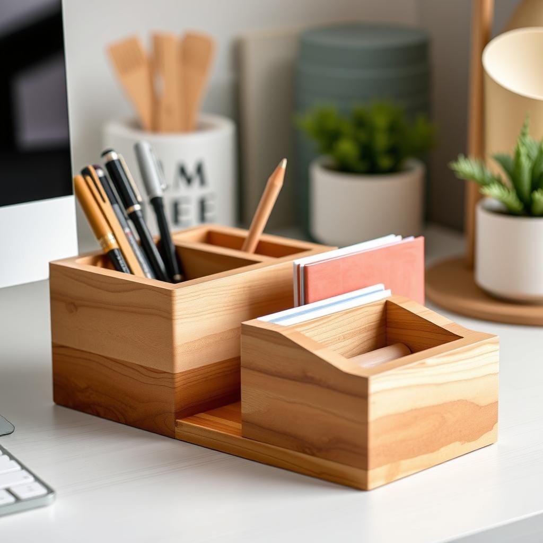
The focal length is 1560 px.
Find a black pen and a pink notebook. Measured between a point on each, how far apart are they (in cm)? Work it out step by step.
Black pen: at (158, 204), depth ≈ 113.7 cm
Pink notebook: at (368, 272), depth ≈ 108.5 cm
Gap across the image ≈ 15.8 cm
Depth gap = 113.7 - 108.5 = 5.2 cm
Straight-line distance = √(gap across the image² + depth gap²) = √(15.8² + 5.2²) = 16.6 cm
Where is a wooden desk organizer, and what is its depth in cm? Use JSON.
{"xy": [357, 398], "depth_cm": 95.2}
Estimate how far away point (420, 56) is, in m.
1.618
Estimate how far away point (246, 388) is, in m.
1.005
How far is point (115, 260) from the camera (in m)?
1.080
